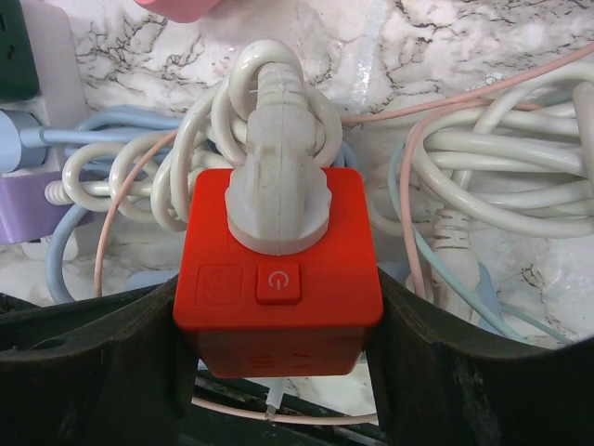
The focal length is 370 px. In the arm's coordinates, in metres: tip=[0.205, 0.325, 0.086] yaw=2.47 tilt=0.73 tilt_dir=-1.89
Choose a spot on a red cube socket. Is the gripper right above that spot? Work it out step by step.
Red cube socket: pixel (278, 278)
Going straight down, the gripper lands at: (284, 273)
Offset right in the picture ≈ 0.014 m
Offset up in the picture ≈ 0.014 m
Picture right, in the arm's axes = (cos(yaw), sin(yaw)) = (cos(2.47), sin(2.47)) = (-0.783, 0.622)
Picture up, in the arm's axes = (-sin(yaw), cos(yaw)) = (-0.622, -0.783)
Move = offset right × picture right + offset up × picture up = 0.014 × (-0.783, 0.622) + 0.014 × (-0.622, -0.783) = (-0.020, -0.002) m
Goal = tip + move = (0.205, 0.325) + (-0.020, -0.002) = (0.185, 0.323) m
Length of the move = √((-0.020)² + (-0.002)²) = 0.02010 m
Lined up (within 0.02 m)? 0.02010 ≥ 0.02, so no
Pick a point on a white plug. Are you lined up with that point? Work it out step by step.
White plug: pixel (277, 195)
Going straight down, the gripper lands at: (284, 273)
Offset right in the picture ≈ 0.013 m
Offset up in the picture ≈ 0.037 m
Picture right, in the arm's axes = (cos(yaw), sin(yaw)) = (cos(2.47), sin(2.47)) = (-0.783, 0.622)
Picture up, in the arm's axes = (-sin(yaw), cos(yaw)) = (-0.622, -0.783)
Move = offset right × picture right + offset up × picture up = 0.013 × (-0.783, 0.622) + 0.037 × (-0.622, -0.783) = (-0.033, -0.021) m
Goal = tip + move = (0.205, 0.325) + (-0.033, -0.021) = (0.172, 0.304) m
Length of the move = √((-0.033)² + (-0.021)²) = 0.039 m
Lined up (within 0.02 m)? 0.039 ≥ 0.02, so no
